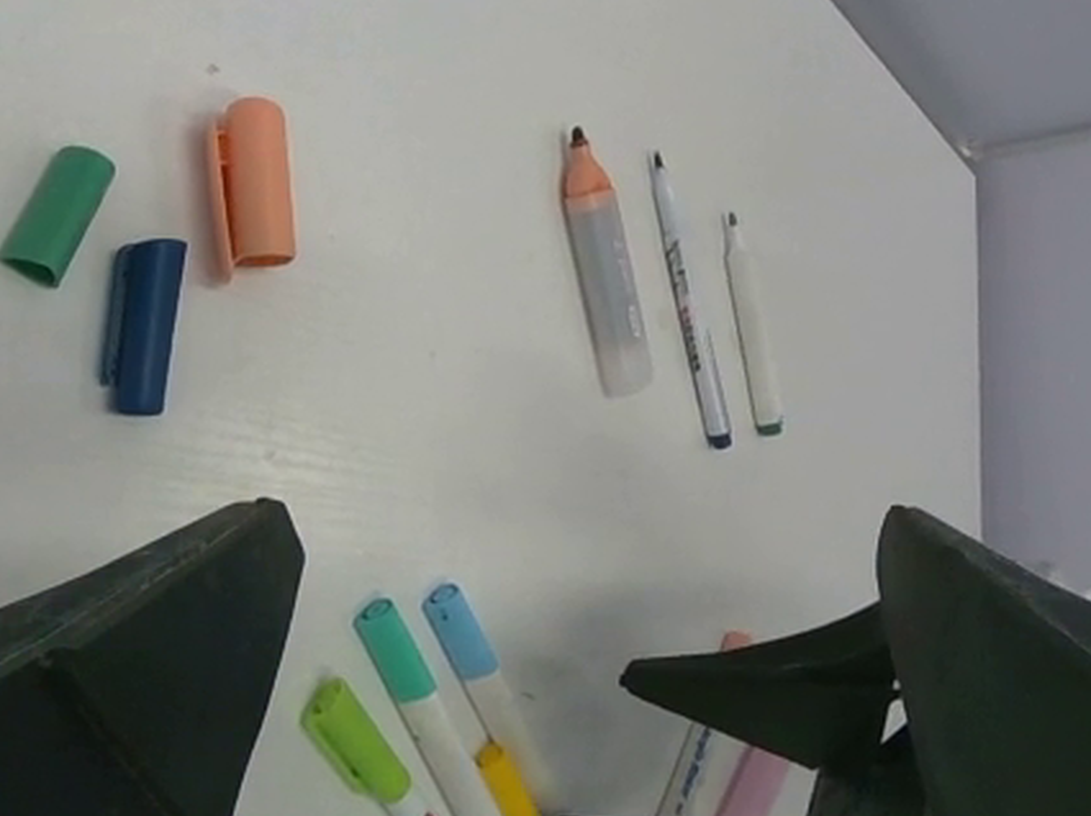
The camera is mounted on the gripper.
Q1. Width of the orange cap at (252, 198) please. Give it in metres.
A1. 0.018

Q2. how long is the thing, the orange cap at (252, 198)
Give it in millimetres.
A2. 41

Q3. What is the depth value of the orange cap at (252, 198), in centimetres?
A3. 24.4

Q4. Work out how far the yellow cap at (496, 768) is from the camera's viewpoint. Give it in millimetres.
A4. 322

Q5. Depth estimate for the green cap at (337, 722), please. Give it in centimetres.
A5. 26.9

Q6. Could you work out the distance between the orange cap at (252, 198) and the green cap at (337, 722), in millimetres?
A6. 138

